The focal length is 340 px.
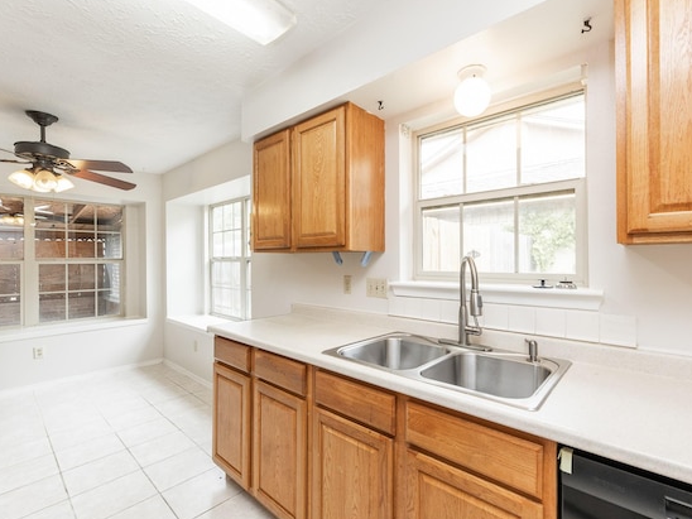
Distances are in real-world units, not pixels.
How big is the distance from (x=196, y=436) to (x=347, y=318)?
154cm

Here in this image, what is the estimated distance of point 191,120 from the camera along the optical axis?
9.06 feet

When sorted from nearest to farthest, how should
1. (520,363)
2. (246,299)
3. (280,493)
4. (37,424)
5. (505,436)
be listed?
1. (505,436)
2. (520,363)
3. (280,493)
4. (37,424)
5. (246,299)

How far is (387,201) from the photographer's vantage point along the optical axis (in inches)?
78.4

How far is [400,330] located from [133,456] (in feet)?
6.63

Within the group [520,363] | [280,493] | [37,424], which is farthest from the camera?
[37,424]

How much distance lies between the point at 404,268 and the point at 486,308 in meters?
0.54

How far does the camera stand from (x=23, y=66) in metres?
2.00

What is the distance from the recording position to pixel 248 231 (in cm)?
381

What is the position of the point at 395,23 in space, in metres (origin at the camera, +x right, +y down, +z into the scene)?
(0.22, -1.02, 1.48)

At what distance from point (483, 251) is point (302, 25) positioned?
1409mm

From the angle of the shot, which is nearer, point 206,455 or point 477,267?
point 477,267

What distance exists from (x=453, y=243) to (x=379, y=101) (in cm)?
84

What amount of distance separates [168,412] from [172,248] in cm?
203

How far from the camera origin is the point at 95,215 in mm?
4353

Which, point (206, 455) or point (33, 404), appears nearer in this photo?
point (206, 455)

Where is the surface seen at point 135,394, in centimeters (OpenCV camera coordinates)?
(-202, 131, 346)

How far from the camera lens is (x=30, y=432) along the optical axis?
2.75 m

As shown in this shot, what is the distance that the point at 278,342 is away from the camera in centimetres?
167

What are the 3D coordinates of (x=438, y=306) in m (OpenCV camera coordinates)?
(0.48, 0.24, 1.73)

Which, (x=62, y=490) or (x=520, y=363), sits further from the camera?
(x=62, y=490)

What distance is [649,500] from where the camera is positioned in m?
0.71

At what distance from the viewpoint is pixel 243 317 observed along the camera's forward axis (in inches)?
154
